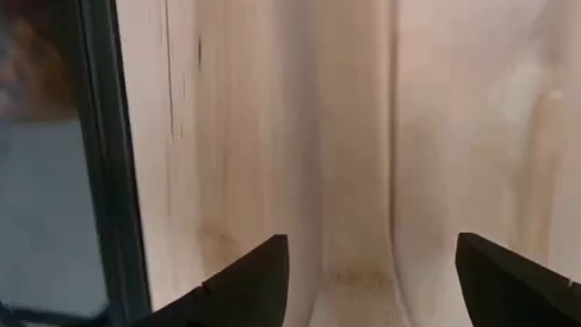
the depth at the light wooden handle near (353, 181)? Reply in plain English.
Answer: The depth is 12.0 cm.
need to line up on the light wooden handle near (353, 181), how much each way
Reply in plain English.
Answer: Roughly 0.8 cm to the left and 1.3 cm up.
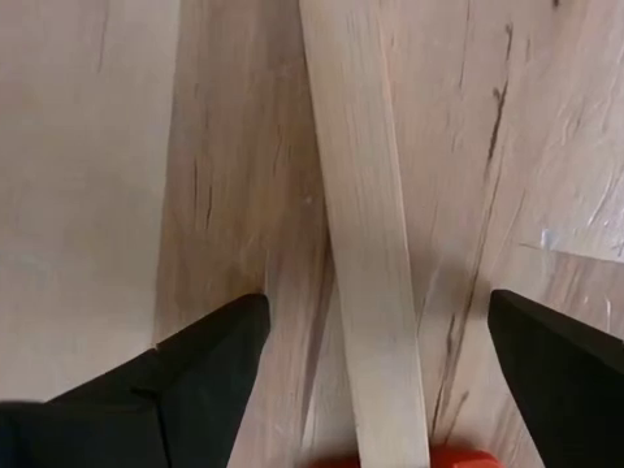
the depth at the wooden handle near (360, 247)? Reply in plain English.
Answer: The depth is 10.0 cm.
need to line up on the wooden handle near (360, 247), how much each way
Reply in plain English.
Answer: Roughly 0.7 cm to the left and 1.7 cm up.
